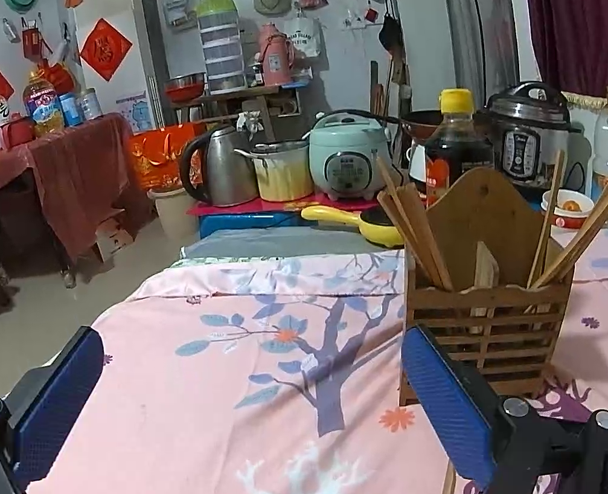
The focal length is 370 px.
closer one? the spot at pixel (486, 418) / the spot at pixel (535, 217)

The spot at pixel (486, 418)

Depth to the spot at pixel (478, 289), please. Measure in millimetres. Roughly is fine.

Approx. 263 mm

Which is the closer of the two, the spot at pixel (432, 20) or the spot at pixel (390, 91)?

The spot at pixel (432, 20)

how far away is the spot at pixel (379, 233) from the spot at pixel (478, 289)
Measure in millimetres. Roughly is fine.

Approx. 408 mm

What is the distance between the camera and the spot at pixel (489, 470)? Measure in millimetres. Roughly is fine.

Approx. 61 mm

Find the depth of the spot at pixel (379, 233). Measure in millimetres. Roughly is fine.

Approx. 666 mm

